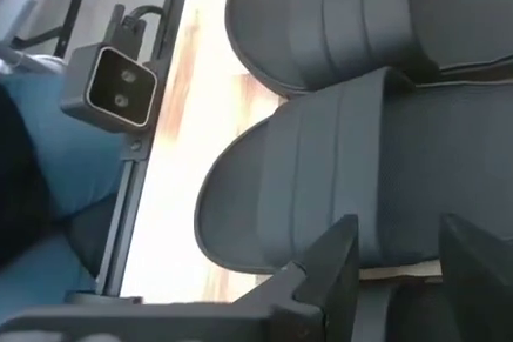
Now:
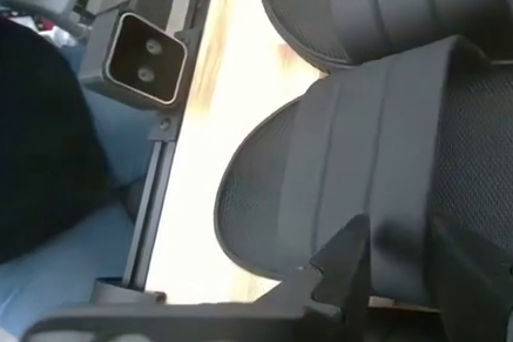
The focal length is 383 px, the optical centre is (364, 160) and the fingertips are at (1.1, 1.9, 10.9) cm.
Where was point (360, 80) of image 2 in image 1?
[318, 102]
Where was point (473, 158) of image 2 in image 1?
[408, 160]
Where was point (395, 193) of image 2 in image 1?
[353, 191]
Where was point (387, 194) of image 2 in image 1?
[348, 193]
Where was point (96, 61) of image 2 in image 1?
[77, 89]
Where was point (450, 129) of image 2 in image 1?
[389, 140]
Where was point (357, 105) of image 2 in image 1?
[314, 121]
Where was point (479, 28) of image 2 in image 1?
[401, 62]
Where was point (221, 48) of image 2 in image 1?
[188, 76]
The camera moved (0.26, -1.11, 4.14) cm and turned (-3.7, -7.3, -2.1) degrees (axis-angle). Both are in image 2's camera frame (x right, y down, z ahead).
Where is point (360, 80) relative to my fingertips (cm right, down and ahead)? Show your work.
Match in image 1: (318, 102)
Lens distortion: small
Without the rotation = (318, 102) rotated by (3.7, 7.3, 2.1) degrees = (369, 76)
Shift in x = 369 - 360 = 9 px, too small to triangulate
Estimated depth ≈ 13.5 cm
Right of the camera = (x - centre x) * depth / focal length = (360 - 364) * 13.5 / 383 = -0.1 cm
Down from the camera = (y - centre y) * depth / focal length = (80 - 160) * 13.5 / 383 = -2.8 cm
From the fingertips = (right, down, depth) - fingertips = (-0.1, -2.8, 13.5) - (1.1, 1.9, 10.9) = (-1.2, -4.7, 2.6) cm
Between the fingers? no
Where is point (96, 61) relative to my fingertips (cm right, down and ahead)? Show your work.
Match in image 1: (77, 89)
Lens distortion: small
Without the rotation = (77, 89) rotated by (3.7, 7.3, 2.1) degrees = (146, 61)
Shift in x = 146 - 96 = 50 px
Pixels from centre = 146 - 364 = -218 px
Depth = (focal length * move right - pixels from centre * move ahead) / shift = (383 * 0.26 - (-218) * 4.14) / 50 = (99.58 - (-902.52)) / 50 = 1002.1 / 50 = 20.0 cm
Right of the camera ≈ -14.2 cm
Down from the camera ≈ -5.2 cm
From the fingertips = (right, down, depth) - fingertips = (-14.2, -5.2, 20.0) - (1.1, 1.9, 10.9) = (-15.3, -7.1, 9.1) cm
Between the fingers? no
